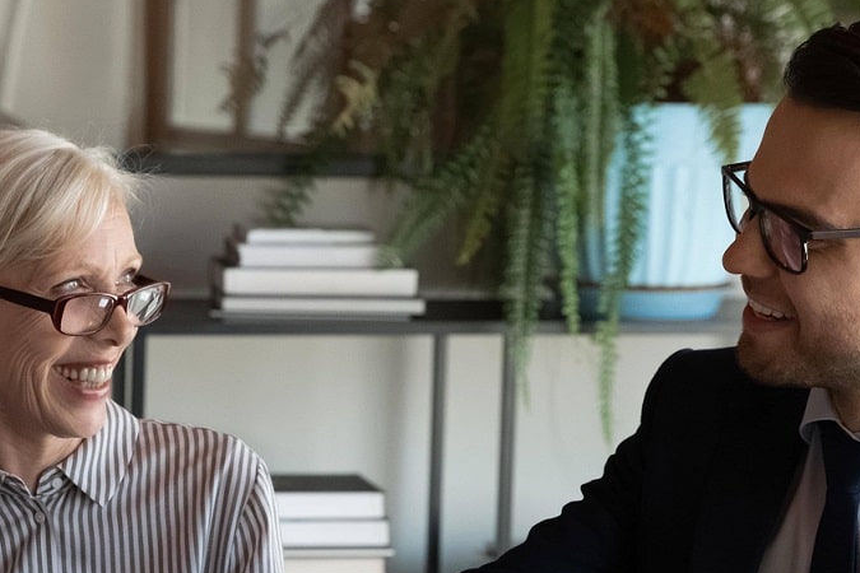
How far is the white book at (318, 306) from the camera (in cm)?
319.3
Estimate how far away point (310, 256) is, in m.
3.20
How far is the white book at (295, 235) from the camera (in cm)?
320.7
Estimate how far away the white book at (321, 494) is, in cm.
322.7
